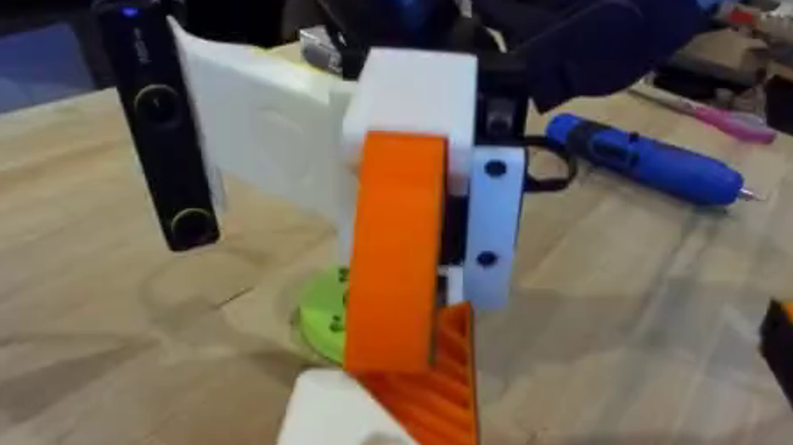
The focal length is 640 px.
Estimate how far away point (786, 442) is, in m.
0.40
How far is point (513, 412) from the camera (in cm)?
38.3
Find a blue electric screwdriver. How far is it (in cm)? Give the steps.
Pixel: (656, 163)
Edge pixels: (549, 129), (758, 199)
Span in pixels = sqrt((758 - 549)^2 + (199 - 129)^2) = 220 px
Actual span: about 23.5 cm
Distance = focal length * actual span / span in pixels = 640 * 23.5 / 220 = 68.4 cm
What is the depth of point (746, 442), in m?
0.40
